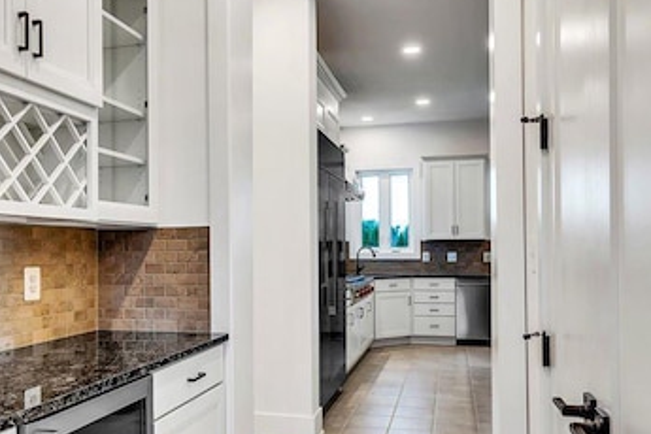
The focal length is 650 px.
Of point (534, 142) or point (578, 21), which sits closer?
point (578, 21)

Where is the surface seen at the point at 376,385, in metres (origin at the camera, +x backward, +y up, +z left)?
(-6.14, -1.60, -0.47)

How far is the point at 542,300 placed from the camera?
2076mm

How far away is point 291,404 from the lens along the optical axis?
424cm

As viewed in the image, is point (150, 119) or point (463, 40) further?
point (463, 40)

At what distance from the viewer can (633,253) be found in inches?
44.0

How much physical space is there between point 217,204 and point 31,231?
2.48 feet

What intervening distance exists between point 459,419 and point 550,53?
3.57 metres

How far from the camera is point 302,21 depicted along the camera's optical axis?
14.8ft

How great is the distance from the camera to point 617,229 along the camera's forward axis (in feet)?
3.98

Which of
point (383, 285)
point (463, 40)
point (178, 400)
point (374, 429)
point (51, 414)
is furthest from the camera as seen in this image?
point (383, 285)

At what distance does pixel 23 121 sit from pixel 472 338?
7748mm

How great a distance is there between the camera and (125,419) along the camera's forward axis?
176 centimetres

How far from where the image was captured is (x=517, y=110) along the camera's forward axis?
263 cm

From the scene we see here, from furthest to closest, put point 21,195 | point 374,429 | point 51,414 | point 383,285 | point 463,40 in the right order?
point 383,285 → point 463,40 → point 374,429 → point 21,195 → point 51,414

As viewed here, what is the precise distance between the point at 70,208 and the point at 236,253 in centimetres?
86

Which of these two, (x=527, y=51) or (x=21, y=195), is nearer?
(x=21, y=195)

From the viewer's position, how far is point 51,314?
7.85 feet

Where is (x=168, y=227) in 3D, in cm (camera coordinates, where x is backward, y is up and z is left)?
(-272, -4, 67)

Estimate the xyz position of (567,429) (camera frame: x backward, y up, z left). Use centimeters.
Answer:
(-169, -54, -60)

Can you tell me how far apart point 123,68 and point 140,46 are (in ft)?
0.46

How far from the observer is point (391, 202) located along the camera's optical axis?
946cm

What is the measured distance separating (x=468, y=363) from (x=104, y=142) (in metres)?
5.90
